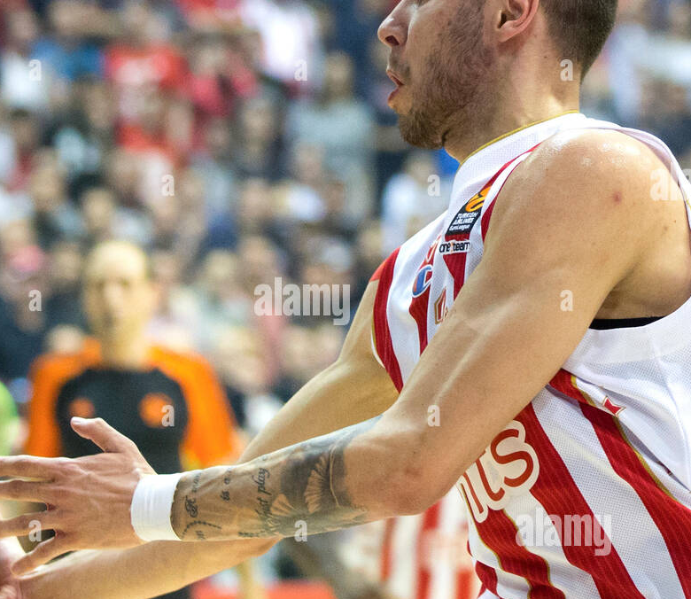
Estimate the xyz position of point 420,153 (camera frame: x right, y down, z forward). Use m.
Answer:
(0.59, -1.16, 10.42)

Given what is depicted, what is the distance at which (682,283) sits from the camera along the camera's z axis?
7.99 feet

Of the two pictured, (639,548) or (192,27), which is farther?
(192,27)

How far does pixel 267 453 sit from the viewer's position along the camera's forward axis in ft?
9.41

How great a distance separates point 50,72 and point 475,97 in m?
8.40

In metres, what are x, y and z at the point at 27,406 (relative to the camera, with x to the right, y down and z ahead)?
(-1.73, 0.58, 7.03)

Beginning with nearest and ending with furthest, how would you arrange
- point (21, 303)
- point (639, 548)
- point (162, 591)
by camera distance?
point (639, 548) → point (162, 591) → point (21, 303)

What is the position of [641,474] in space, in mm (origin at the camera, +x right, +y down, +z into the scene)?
(541, 320, 2389)

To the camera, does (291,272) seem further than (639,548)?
Yes

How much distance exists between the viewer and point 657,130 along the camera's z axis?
10807 millimetres

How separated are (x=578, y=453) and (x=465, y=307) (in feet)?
1.16

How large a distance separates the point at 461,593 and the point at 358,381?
3.28 meters

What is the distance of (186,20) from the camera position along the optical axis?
11093 mm

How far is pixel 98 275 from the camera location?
21.0 feet

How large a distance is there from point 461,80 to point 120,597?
1417 millimetres

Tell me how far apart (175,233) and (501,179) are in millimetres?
7096

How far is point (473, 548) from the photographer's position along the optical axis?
8.99 ft

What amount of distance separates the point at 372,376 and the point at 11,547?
0.98 metres

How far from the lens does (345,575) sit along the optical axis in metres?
6.15

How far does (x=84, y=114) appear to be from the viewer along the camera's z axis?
33.4 feet

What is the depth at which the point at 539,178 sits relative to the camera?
2.39 m

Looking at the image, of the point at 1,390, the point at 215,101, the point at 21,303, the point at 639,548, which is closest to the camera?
the point at 639,548

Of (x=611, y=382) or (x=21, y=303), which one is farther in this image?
(x=21, y=303)
